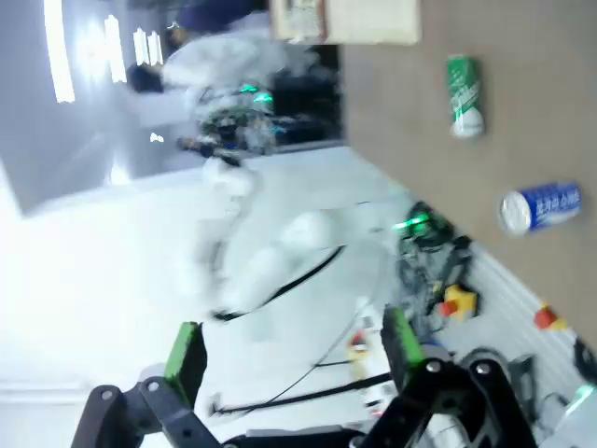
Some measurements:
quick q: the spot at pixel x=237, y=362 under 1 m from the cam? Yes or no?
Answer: No.
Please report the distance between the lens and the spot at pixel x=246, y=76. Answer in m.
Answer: 1.656 m from the camera.
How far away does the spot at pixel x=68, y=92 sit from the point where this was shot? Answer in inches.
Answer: The depth is 91.9 in.
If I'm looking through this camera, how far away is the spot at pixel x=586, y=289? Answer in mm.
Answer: Its depth is about 333 mm.
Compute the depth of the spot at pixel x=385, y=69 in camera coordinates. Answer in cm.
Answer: 71.6 cm from the camera.
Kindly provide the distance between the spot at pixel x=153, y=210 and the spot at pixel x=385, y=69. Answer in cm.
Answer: It's about 147.5 cm.
